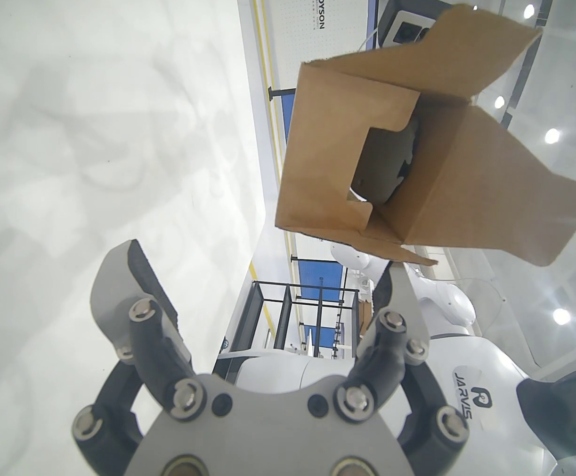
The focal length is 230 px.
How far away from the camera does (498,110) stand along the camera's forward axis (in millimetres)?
4040

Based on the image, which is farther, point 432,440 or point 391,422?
point 391,422

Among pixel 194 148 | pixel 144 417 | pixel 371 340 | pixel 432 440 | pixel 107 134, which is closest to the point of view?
pixel 432 440

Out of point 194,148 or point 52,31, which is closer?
point 52,31

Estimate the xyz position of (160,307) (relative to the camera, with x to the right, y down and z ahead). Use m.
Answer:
(-0.044, 0.024, 0.073)

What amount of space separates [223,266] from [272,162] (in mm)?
2868

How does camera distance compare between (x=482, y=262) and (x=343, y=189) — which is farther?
(x=482, y=262)

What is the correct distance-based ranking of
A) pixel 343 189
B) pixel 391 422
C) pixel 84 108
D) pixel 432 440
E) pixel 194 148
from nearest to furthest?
1. pixel 432 440
2. pixel 343 189
3. pixel 84 108
4. pixel 194 148
5. pixel 391 422

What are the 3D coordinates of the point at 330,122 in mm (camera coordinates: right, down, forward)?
(19, -52, 103)

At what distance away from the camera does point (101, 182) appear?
0.594ft

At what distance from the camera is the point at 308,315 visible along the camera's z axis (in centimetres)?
504.0

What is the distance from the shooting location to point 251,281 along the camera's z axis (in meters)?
2.411

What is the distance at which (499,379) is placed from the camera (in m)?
0.374

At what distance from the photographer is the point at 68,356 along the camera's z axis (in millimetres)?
153

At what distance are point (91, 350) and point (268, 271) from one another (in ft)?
9.461

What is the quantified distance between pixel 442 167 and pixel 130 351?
0.501ft

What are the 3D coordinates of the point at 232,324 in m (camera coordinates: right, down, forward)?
(-0.498, 0.774, 1.966)

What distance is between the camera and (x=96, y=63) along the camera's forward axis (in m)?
0.167

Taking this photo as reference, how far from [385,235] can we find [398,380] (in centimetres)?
9.3

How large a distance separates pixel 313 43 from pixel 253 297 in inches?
107.61

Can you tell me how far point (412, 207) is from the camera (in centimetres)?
13.3

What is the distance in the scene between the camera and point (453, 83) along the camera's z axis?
0.280ft

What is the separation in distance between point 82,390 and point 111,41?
30.4 centimetres
